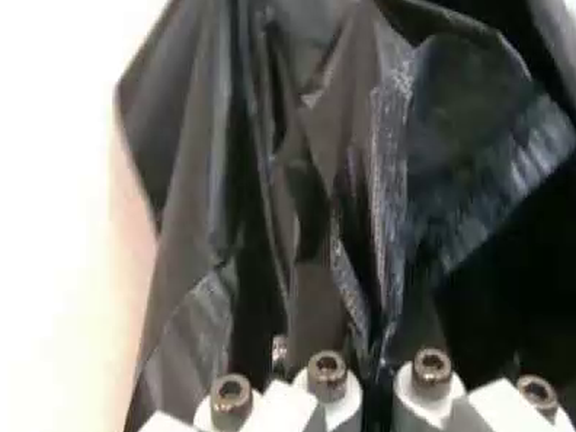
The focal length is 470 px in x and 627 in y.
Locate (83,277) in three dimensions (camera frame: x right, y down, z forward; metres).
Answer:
(-0.104, 0.024, 0.243)

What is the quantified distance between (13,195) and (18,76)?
41 millimetres

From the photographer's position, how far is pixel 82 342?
0.249 meters

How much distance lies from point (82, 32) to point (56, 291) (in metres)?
0.096

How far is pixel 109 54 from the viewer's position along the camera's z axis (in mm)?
231

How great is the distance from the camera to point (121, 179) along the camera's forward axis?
24.3 centimetres

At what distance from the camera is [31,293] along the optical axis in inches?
9.22

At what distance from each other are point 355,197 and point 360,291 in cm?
1.8

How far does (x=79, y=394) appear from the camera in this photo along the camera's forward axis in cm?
25.3

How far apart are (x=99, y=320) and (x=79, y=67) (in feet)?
0.318

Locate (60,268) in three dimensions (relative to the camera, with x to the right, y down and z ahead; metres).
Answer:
(-0.113, 0.020, 0.238)

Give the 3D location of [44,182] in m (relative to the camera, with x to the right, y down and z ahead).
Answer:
(-0.116, -0.012, 0.228)

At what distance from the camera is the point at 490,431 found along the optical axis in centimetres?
7.0

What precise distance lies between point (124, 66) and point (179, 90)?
0.031 m

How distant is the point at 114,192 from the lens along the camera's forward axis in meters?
0.243

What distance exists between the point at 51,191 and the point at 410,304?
0.190 metres

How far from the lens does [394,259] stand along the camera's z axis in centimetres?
10.7

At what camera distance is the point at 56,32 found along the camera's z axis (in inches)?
8.65
